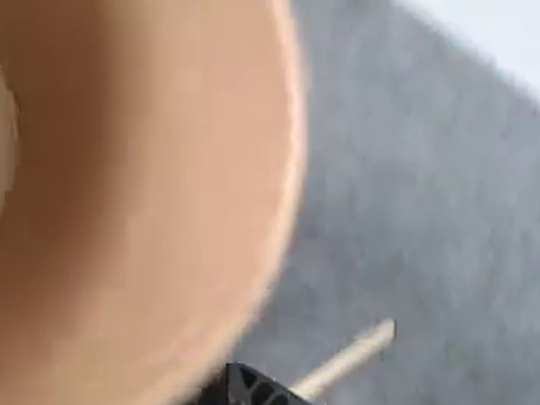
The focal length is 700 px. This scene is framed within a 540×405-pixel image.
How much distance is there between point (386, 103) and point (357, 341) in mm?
132

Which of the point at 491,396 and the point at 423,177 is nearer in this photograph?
the point at 491,396

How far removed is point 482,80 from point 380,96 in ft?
0.201

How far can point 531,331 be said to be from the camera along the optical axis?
13.62 inches

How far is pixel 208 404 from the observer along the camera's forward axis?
118 mm

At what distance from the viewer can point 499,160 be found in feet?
1.257

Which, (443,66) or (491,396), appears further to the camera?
(443,66)

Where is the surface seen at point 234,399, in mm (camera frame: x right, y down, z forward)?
(-6, 33, 115)

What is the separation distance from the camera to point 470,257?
1.171ft

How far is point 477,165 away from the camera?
1.245 feet

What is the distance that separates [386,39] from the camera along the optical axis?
1.313 feet

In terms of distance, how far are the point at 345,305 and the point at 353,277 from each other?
0.59 inches

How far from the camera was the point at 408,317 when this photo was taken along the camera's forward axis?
33.8cm

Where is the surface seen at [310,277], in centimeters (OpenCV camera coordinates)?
(1.9, 3.7, 33.8)

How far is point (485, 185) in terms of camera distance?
376 mm

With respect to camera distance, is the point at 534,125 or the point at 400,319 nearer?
the point at 400,319

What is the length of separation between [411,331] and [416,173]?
0.085 meters

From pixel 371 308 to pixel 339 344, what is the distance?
0.025 meters

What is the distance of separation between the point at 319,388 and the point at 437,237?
101mm

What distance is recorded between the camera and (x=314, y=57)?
15.24 inches

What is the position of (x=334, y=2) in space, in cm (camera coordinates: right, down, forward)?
(3.6, -11.1, 40.3)
